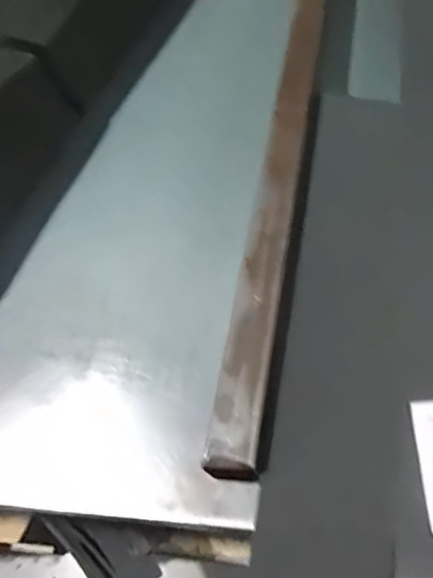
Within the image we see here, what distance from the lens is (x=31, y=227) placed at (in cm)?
64.9

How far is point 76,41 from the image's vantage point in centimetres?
75.1

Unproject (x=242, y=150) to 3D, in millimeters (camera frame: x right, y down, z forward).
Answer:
(35, -171, 653)

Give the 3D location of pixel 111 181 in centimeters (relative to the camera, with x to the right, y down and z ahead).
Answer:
(-12.0, -12.9, 66.0)

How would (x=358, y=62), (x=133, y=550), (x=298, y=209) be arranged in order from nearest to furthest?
1. (x=298, y=209)
2. (x=358, y=62)
3. (x=133, y=550)

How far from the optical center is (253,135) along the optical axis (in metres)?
0.662

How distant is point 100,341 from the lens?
57.7cm

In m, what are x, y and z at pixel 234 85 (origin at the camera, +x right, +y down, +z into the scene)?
(0.027, -0.270, 0.703)

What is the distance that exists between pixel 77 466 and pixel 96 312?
0.159 m

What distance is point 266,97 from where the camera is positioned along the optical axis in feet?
2.318

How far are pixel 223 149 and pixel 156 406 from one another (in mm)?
320

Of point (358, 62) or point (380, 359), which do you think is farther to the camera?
point (358, 62)

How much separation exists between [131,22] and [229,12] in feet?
0.472

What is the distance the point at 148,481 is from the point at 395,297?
0.330 m

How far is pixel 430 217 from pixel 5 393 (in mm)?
482

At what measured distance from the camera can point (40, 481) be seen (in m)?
0.519

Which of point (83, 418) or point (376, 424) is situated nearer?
point (83, 418)

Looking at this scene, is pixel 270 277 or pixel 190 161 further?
pixel 190 161

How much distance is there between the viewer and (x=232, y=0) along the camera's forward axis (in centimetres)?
77.2

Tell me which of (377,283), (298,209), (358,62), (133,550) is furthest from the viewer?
(133,550)

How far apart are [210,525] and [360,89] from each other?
604mm

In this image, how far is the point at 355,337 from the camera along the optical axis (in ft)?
1.980

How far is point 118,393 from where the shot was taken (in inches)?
21.51
